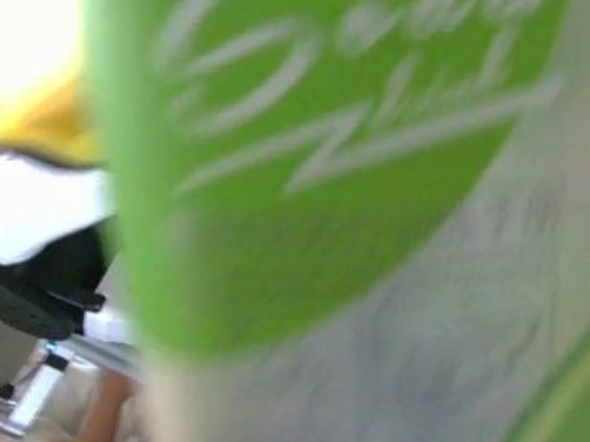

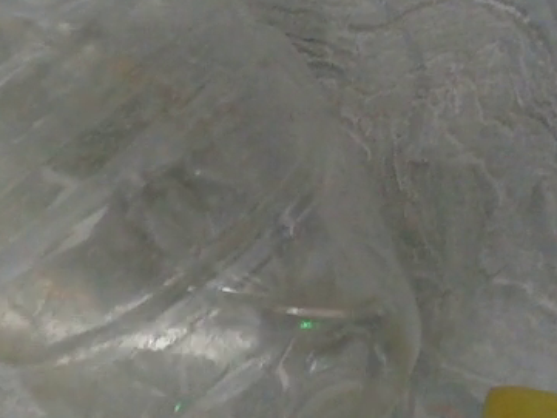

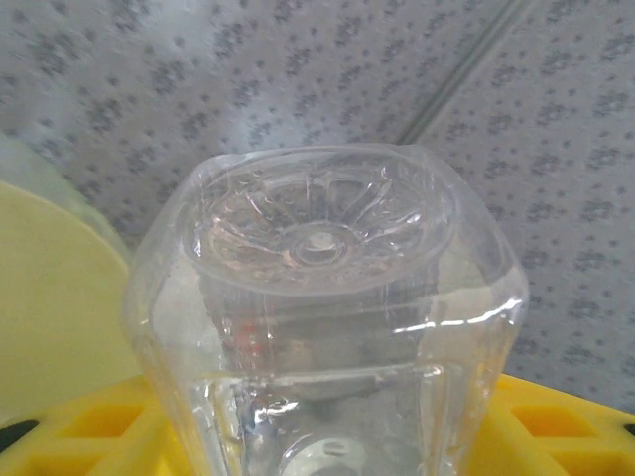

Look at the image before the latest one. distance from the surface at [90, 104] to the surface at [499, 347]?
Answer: Approximately 0.103 meters.
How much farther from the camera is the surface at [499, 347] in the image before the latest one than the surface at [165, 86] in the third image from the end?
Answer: 0.075 meters.
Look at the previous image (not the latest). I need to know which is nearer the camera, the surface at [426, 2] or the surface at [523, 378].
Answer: The surface at [426, 2].
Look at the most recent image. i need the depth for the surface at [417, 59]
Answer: Approximately 0.695 meters.
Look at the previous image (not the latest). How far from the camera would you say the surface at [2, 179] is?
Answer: Approximately 0.124 meters.
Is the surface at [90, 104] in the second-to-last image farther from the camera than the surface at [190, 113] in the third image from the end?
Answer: Yes.
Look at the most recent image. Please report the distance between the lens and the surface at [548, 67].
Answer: Approximately 0.678 meters.
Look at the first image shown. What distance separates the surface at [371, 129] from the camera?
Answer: Approximately 0.063 meters.
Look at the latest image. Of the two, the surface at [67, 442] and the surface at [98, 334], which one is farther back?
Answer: The surface at [98, 334].
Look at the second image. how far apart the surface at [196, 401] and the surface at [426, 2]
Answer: Approximately 0.096 meters.
